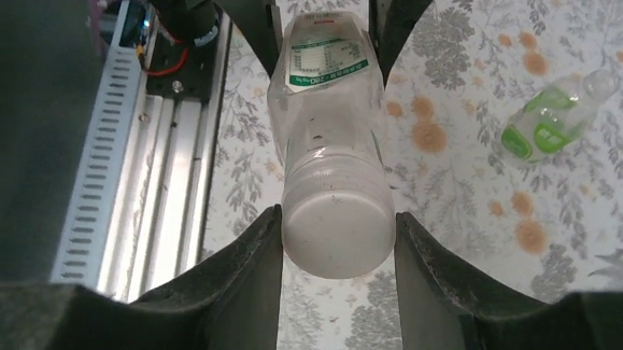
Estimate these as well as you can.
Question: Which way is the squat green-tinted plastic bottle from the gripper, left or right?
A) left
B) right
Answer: B

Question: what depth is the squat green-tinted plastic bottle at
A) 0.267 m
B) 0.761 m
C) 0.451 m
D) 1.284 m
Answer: C

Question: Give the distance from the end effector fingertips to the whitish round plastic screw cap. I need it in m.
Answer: 0.010 m

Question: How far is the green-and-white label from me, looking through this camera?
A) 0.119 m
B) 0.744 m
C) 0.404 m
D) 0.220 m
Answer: D

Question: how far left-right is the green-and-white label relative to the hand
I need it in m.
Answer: 0.009 m to the left

